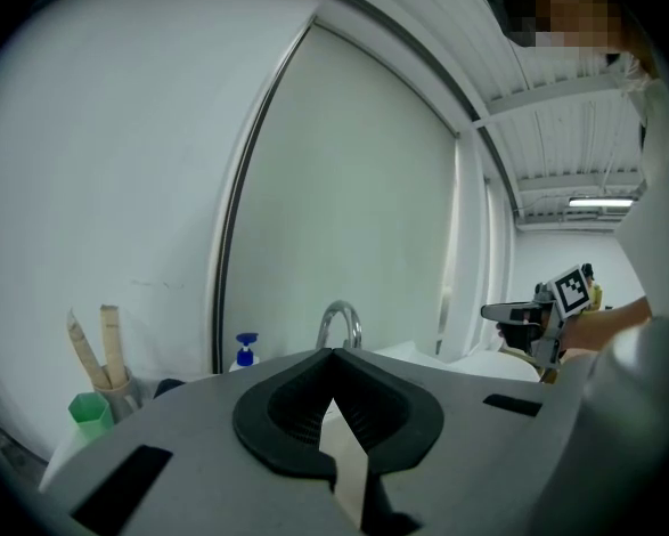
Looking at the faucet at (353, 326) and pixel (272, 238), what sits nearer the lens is the faucet at (353, 326).
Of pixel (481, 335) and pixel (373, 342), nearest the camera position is pixel (373, 342).
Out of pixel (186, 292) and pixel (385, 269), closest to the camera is pixel (186, 292).
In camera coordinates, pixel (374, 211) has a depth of 28.1 in.
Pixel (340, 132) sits 23.7 in from the camera.
